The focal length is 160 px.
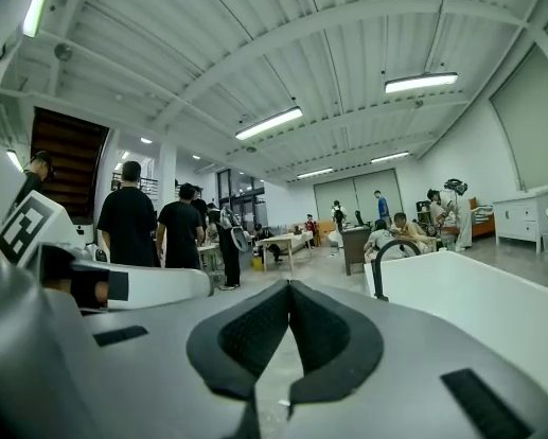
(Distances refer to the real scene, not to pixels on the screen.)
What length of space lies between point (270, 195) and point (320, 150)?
2362 millimetres

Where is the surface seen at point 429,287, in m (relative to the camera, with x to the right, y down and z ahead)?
(1.199, 0.587, 0.901)

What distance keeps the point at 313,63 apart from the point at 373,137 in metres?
2.96

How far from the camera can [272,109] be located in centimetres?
235.0

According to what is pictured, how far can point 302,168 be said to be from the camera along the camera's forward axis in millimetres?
4905

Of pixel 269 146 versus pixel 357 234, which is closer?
pixel 357 234

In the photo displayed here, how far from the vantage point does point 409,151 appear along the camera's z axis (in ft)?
11.87

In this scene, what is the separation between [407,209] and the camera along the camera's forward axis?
4076 millimetres

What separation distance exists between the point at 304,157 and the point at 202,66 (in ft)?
12.20

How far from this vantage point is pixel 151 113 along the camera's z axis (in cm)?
195.5

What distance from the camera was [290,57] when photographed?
1368mm

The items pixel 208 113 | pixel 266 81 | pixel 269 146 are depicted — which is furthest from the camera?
pixel 269 146

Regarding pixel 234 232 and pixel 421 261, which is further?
pixel 234 232

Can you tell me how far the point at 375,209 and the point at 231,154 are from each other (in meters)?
4.61

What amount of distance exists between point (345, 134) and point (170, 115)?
3.61m

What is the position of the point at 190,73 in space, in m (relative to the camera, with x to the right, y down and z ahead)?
(-1.111, -1.772, 1.434)

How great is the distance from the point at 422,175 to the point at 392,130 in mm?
1920

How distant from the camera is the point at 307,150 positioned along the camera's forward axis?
4.08 m

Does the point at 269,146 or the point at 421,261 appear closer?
the point at 421,261

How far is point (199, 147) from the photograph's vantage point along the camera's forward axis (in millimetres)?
3113

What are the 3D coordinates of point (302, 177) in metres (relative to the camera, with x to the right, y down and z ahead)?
(0.921, -1.352, 5.012)

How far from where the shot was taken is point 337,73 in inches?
62.35

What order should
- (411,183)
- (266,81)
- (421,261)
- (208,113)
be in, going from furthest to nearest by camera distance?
(411,183)
(208,113)
(266,81)
(421,261)
